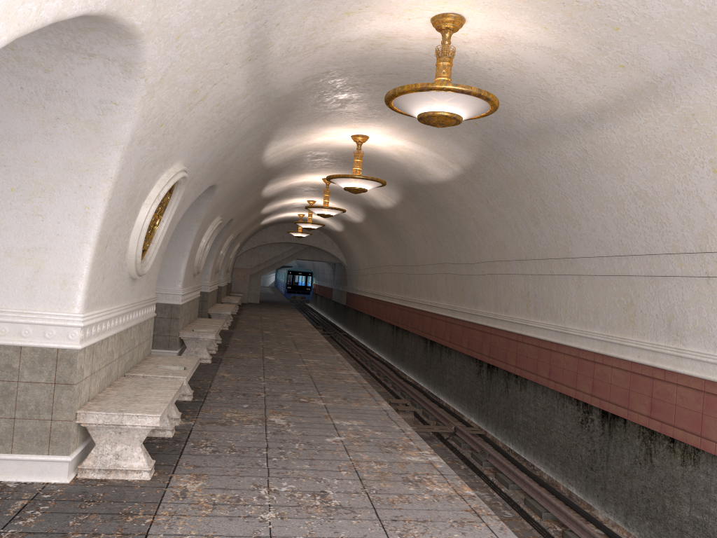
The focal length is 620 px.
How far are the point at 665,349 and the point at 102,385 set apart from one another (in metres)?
5.60

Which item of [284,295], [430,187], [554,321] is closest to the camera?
[554,321]

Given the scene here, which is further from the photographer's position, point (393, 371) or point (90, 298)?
point (393, 371)

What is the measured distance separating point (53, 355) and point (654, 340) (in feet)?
19.4

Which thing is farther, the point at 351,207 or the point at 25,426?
the point at 351,207

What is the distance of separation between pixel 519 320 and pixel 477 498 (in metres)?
5.67

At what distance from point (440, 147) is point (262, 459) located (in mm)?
5899

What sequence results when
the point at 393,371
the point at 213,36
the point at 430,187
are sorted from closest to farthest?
the point at 213,36
the point at 430,187
the point at 393,371

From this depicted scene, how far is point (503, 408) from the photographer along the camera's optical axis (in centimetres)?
1093

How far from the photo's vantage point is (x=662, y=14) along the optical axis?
4502 mm

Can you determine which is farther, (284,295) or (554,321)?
(284,295)

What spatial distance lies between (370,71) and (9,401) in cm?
479

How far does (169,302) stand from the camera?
1044cm

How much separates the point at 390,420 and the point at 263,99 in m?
3.95

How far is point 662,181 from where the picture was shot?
6044mm

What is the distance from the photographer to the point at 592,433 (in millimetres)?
8052

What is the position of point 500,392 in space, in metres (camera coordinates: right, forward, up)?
(2.54, 11.09, -2.21)

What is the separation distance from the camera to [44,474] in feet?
14.8

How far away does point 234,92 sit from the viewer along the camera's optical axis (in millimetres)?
5705

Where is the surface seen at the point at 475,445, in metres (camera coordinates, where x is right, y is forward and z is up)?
(1.91, 10.10, -2.86)

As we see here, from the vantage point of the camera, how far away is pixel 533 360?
31.7ft

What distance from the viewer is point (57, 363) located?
4524 mm

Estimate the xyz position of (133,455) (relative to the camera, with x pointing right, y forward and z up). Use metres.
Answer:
(-1.72, 4.73, -1.42)
